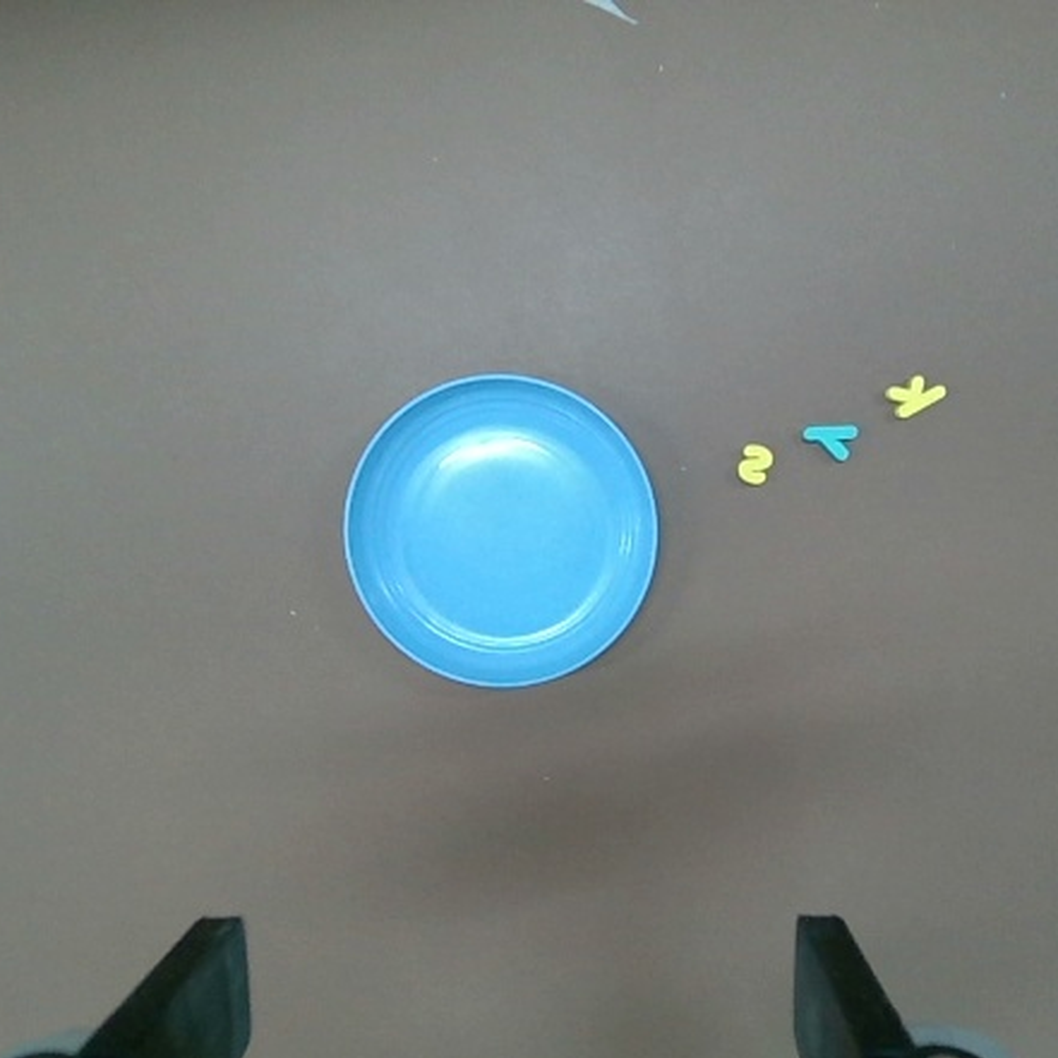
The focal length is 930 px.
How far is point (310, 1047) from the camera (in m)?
0.661
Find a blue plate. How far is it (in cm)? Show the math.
Location: (505, 533)
Opposite edges: (346, 531), (658, 531)
Size in pixels = 658 - 346 = 312 px
True size: about 19.7 cm
Depth = focal length * true size / size in pixels = 930 * 19.7 / 312 = 58.7 cm
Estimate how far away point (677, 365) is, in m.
0.597
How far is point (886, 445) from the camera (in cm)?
60.6
